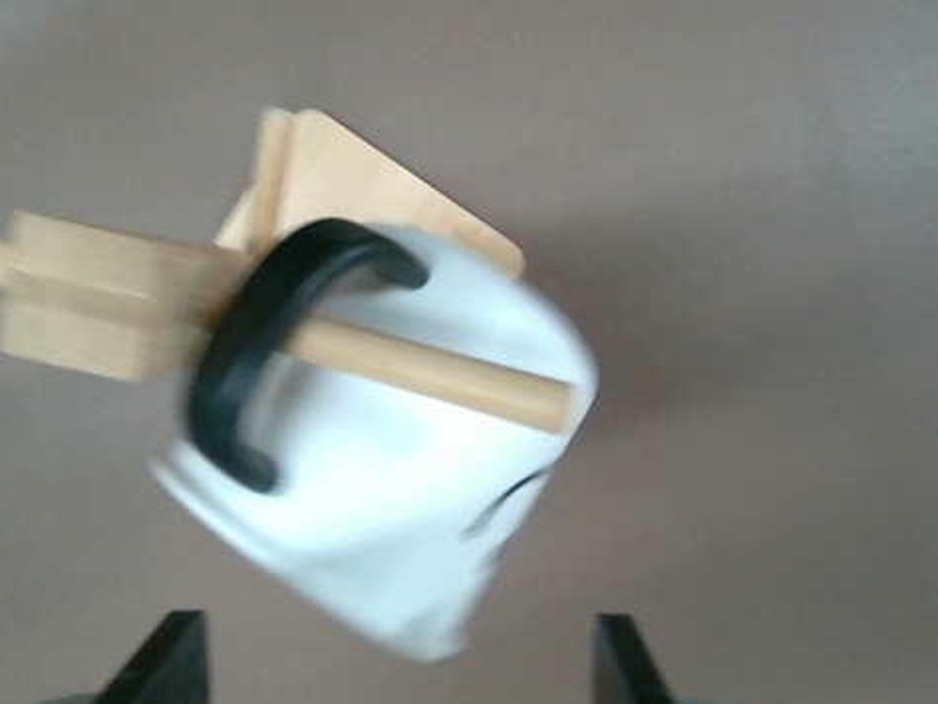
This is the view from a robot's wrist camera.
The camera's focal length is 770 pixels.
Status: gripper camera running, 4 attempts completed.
Query: What's the left-right, up-down, front-back correction to get the jaws on the peg located at [426, 364] in centimetres? Reply in plain English.
Result: Roughly 1 cm right, 7 cm up and 1 cm back.
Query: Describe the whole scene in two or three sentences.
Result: A white mug with a black handle hangs from a light wooden stand, with a wooden rod passing through the handle. The stand is on a plain grey-brown surface, and two dark gripper tips show at the bottom edge. The picture is slightly blurry.
Query: you're the gripper. is the cup located at [384, 486] less than 7 cm from your fingertips? Write 1 for yes and 0 for no.
Result: 1
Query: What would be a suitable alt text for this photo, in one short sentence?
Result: A blurry view of a white mug with a black handle hanging on a wooden stand.
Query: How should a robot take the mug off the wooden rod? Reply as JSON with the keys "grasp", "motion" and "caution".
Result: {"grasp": "hold the mug firmly by its body or handle", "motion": "slide the handle along the rod and off its free end", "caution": "avoid knocking the stand or dropping the mug"}
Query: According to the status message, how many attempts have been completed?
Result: The status message says 4 attempts have been completed.
